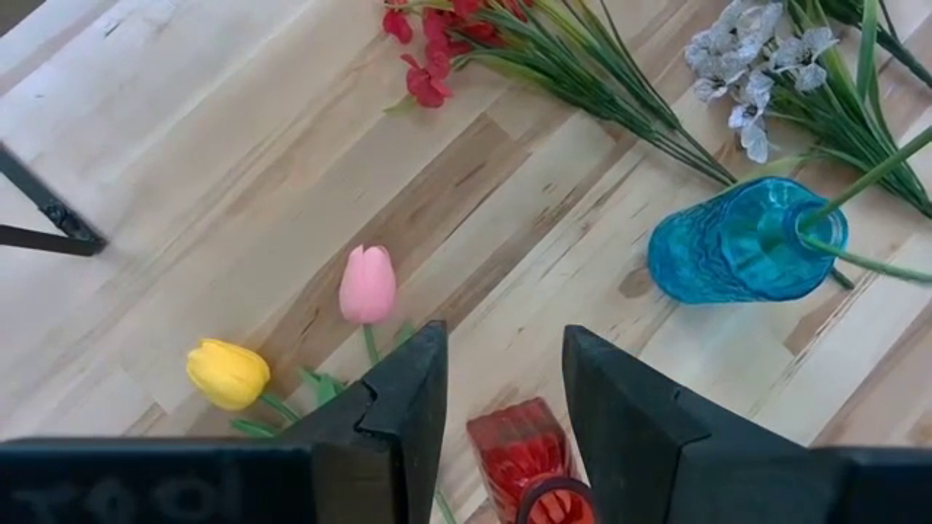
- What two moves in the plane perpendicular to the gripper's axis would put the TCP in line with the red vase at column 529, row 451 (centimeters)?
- 2 centimeters right, then 11 centimeters down
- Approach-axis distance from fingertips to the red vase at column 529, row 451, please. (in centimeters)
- approx. 8 centimeters
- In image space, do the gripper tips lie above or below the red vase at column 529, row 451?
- above
